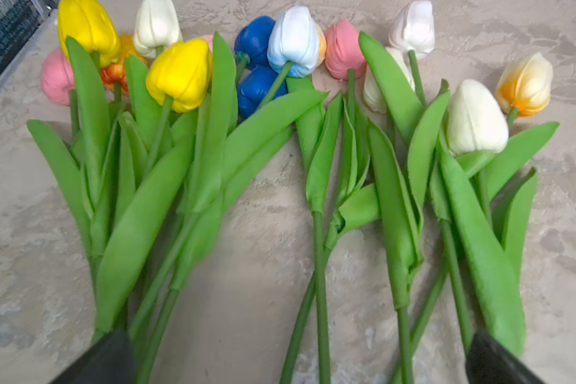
Name the side of the white tulip at (478, 124) where the yellow tulip at (83, 17) isn't, left or right.
=> right
Would a rightward sideways sweep of the gripper, in the camera's view, be the direction that could clip the white tulip at (478, 124)?
=> yes
